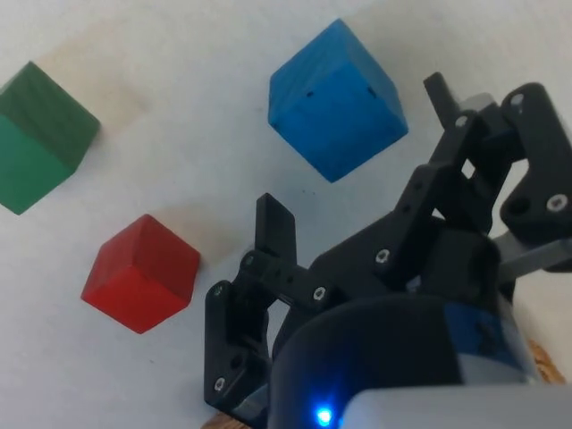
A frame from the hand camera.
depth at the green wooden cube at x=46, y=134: 28cm
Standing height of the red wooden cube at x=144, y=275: 5cm
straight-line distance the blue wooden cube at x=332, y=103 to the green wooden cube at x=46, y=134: 15cm
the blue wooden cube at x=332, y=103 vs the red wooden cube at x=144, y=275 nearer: the blue wooden cube
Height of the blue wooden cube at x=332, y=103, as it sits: 5cm
